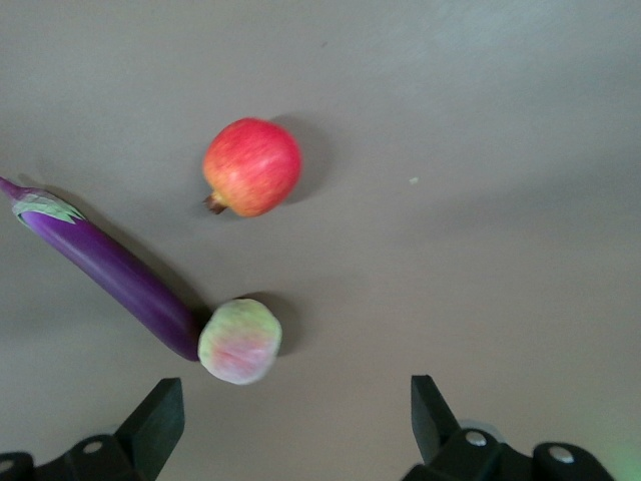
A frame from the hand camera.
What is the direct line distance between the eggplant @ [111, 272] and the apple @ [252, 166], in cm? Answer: roughly 17 cm
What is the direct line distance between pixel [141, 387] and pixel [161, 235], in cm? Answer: roughly 18 cm
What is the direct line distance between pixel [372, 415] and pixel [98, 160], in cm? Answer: roughly 38 cm
